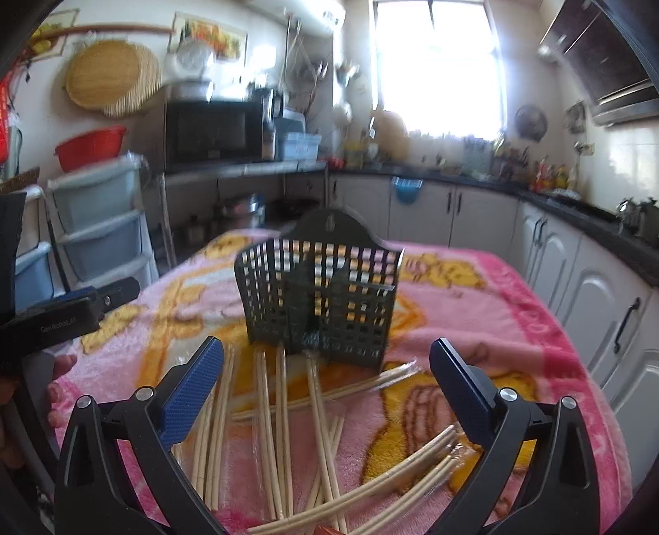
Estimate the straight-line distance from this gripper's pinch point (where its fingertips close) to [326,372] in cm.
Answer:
15.9

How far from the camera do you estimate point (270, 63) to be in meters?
1.323

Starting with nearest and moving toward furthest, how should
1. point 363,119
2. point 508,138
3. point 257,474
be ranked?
point 257,474 < point 508,138 < point 363,119

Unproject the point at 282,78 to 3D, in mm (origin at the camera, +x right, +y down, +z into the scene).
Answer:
(-336, -1444, 1478)

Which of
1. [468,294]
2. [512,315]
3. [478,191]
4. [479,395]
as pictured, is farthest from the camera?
[478,191]

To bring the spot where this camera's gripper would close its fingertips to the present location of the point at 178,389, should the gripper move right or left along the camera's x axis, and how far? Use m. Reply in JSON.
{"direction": "left", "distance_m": 0.052}

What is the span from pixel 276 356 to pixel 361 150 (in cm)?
189.8

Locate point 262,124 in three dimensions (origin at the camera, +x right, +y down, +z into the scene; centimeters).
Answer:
(-25.5, -57.4, 85.3)

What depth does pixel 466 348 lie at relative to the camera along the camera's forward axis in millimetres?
275

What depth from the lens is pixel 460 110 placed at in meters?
1.568

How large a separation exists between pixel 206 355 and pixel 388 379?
212mm

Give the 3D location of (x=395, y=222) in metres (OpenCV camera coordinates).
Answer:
(0.437, -0.314, 1.567)

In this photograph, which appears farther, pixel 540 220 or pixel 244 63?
pixel 244 63

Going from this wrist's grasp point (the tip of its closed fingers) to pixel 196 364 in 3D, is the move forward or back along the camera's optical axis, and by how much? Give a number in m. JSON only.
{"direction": "back", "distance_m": 0.045}

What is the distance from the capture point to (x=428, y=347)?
29.1 centimetres

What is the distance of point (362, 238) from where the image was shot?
288 millimetres

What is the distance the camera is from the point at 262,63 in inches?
49.88

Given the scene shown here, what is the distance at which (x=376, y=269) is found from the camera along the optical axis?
0.977ft

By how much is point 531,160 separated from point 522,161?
0.273 ft

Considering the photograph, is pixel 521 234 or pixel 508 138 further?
pixel 508 138

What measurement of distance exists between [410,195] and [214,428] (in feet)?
4.835

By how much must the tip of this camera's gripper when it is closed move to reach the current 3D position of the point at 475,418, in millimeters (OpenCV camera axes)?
(48, 13, -66)

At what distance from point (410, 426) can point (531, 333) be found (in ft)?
0.882

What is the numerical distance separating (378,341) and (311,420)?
0.343ft

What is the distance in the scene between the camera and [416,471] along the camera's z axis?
14.8 centimetres

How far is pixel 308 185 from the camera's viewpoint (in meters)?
1.750

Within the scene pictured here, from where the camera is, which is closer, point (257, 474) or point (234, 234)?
point (257, 474)
